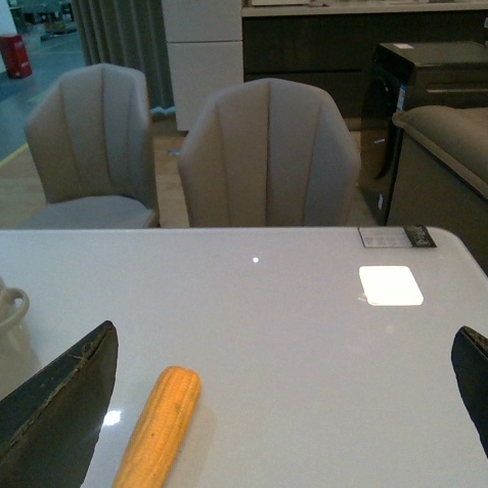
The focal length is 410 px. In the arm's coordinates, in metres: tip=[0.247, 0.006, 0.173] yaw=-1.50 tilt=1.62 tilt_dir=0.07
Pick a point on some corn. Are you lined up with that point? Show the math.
Corn: at (159, 427)
Spot straight below the gripper: below the image
Error right in the image ≈ -0.106 m
Error up in the image ≈ 0.195 m
Image right, in the arm's axes = (cos(yaw), sin(yaw)) = (cos(-1.50), sin(-1.50)) = (0.071, -0.997)
Image up, in the arm's axes = (-sin(yaw), cos(yaw)) = (0.997, 0.071)
Move = error right × image right + error up × image up = -0.106 × (0.071, -0.997) + 0.195 × (0.997, 0.071) = (0.187, 0.120) m
New position = tip + move = (0.247, 0.006) + (0.187, 0.120) = (0.434, 0.126) m
Distance to move = √(0.187² + 0.120²) = 0.222 m
Lined up (within 0.02 m)? 0.222 ≥ 0.02, so no
